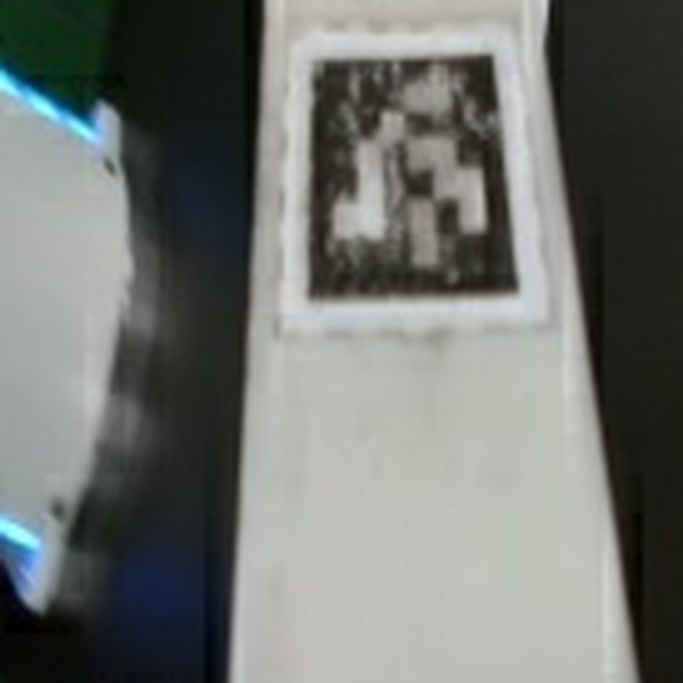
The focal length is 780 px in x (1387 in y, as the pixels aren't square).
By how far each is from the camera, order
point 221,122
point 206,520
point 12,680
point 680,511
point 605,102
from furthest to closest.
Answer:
1. point 12,680
2. point 221,122
3. point 206,520
4. point 605,102
5. point 680,511

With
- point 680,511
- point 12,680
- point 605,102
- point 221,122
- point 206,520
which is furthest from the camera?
point 12,680

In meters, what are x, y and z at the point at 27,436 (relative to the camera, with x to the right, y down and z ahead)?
(-0.180, 0.031, 0.462)

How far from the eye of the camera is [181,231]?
0.48 m

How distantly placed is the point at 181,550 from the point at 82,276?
0.415ft

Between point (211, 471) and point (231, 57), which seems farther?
point (231, 57)

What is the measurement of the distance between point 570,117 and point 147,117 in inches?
15.81

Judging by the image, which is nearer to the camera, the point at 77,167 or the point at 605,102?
the point at 605,102

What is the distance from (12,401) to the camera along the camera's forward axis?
0.45m

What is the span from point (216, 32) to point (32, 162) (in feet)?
0.38

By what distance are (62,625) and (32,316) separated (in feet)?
0.46

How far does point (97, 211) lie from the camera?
482 mm

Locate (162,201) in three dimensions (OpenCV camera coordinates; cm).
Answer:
(-11.6, -5.1, 51.5)

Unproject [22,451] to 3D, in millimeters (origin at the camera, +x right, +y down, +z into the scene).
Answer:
(-183, 36, 462)

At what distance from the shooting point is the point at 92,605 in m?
0.49

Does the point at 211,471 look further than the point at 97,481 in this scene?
No

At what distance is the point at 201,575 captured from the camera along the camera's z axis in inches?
14.90

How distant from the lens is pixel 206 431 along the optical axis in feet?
1.32

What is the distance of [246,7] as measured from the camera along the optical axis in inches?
17.88

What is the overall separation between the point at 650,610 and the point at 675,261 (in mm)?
50

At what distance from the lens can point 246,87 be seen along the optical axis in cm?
43.4

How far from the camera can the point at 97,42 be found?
2.651 feet

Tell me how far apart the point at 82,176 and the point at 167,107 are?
74mm
